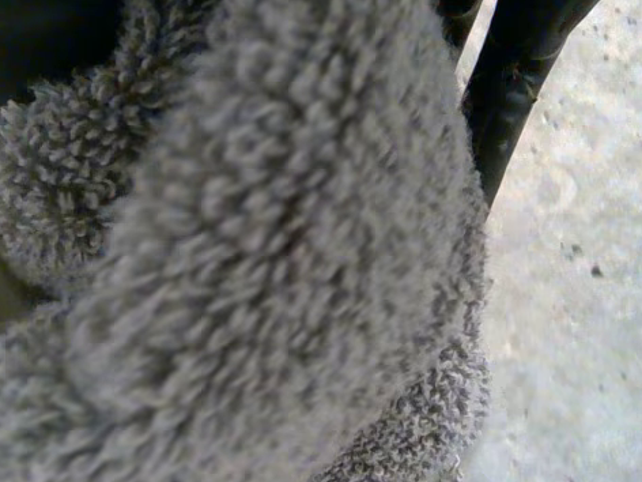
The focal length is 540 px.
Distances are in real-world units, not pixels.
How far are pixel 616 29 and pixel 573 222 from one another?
0.16 metres

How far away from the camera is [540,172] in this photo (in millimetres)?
456

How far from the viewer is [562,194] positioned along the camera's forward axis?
1.481 ft

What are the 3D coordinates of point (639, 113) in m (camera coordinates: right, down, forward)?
(0.252, -0.101, 0.438)

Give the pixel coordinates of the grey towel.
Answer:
[263, 249]

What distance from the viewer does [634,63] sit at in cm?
44.0

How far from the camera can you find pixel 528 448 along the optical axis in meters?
0.45

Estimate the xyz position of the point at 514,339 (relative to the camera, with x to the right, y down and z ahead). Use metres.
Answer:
(0.160, 0.082, 0.457)

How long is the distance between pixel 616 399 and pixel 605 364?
0.03m

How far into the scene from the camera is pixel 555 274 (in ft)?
1.48

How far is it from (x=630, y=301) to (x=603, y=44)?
0.21 metres

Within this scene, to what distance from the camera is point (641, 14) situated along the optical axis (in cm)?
44.0

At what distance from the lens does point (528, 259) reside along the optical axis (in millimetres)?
457

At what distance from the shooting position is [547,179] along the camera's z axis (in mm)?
454

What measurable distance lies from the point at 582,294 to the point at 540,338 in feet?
0.16
